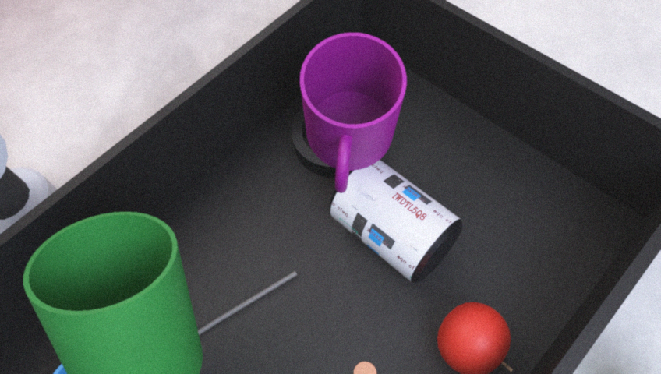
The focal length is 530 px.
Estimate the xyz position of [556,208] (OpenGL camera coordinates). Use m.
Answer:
(0.232, -0.022, -0.544)

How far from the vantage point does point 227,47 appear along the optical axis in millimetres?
690

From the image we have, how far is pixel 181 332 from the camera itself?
13.86 inches

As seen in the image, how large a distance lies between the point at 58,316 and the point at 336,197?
0.27 m

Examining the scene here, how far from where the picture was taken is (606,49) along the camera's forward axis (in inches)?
25.35

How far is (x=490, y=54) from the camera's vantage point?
0.53m

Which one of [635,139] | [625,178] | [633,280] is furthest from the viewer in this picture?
[625,178]

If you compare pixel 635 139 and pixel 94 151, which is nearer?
pixel 635 139

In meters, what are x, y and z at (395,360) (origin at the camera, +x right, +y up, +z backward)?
(0.059, -0.158, -0.482)

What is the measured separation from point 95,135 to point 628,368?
0.61 m

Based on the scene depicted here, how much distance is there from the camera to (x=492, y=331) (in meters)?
0.43

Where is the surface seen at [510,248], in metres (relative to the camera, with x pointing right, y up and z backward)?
(0.179, -0.062, -0.526)

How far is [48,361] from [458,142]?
1.552 feet

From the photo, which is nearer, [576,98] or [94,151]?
[576,98]

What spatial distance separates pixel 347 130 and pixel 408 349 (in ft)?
0.71

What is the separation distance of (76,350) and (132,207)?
0.24 m

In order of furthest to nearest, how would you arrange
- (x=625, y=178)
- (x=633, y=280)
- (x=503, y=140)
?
1. (x=503, y=140)
2. (x=625, y=178)
3. (x=633, y=280)

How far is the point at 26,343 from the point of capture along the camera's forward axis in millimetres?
515

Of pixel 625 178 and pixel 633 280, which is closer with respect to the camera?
pixel 633 280

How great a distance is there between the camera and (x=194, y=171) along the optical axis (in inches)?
22.59

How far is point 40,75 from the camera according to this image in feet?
2.26

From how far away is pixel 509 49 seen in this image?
506 mm

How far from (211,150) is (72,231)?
0.767 feet
